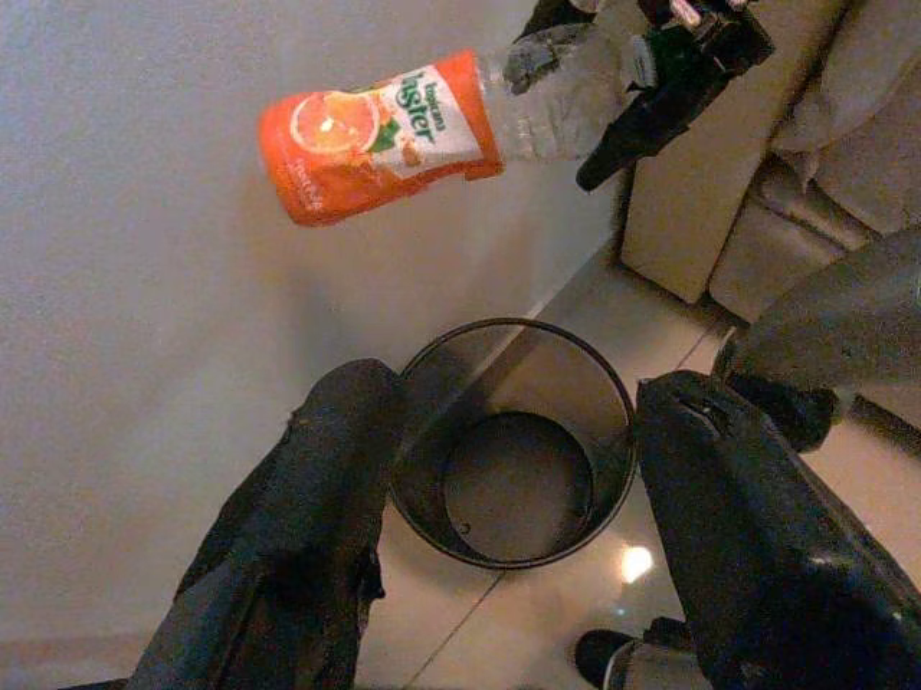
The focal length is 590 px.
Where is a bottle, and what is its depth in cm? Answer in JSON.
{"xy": [343, 154], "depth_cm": 26.1}
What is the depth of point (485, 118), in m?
0.255
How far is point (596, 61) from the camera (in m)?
0.247
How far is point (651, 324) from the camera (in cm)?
84.6
